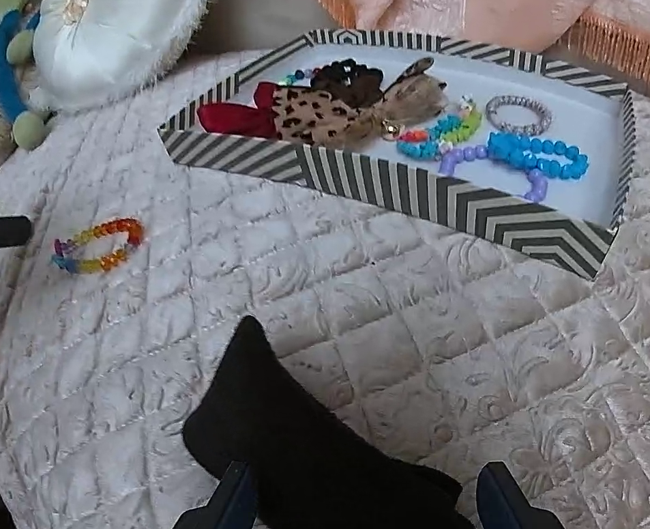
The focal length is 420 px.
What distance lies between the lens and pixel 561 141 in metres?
0.261

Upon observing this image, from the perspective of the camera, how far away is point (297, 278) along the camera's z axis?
0.222m

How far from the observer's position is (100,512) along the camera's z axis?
15.2 centimetres

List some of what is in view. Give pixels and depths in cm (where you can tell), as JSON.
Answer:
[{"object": "black scrunchie", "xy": [351, 77], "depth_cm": 34.1}, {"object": "leopard-print scrunchie", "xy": [317, 121], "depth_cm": 27.6}, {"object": "white floor", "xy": [408, 271], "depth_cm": 21.3}, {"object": "bright blue bead bracelet", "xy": [545, 152]}, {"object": "lilac bead bracelet", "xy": [494, 166]}, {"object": "silver sparkly bracelet", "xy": [518, 115]}]

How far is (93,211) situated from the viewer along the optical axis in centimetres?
33.2

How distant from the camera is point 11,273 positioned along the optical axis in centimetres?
30.3

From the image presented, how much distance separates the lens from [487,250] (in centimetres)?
21.4

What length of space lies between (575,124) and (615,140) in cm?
3.6

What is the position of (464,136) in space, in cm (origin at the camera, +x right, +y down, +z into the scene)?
(9.6, -9.5, 28.2)

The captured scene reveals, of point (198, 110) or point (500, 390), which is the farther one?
point (198, 110)

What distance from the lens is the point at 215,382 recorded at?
5.80 inches

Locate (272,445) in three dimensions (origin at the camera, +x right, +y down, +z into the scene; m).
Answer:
(-0.018, 0.057, 0.125)

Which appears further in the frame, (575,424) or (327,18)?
(327,18)

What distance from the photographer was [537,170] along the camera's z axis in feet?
0.790

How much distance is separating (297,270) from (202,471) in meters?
0.114

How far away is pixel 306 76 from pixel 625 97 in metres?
0.300

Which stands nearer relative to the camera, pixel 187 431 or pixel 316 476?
pixel 316 476

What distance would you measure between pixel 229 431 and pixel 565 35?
468 mm
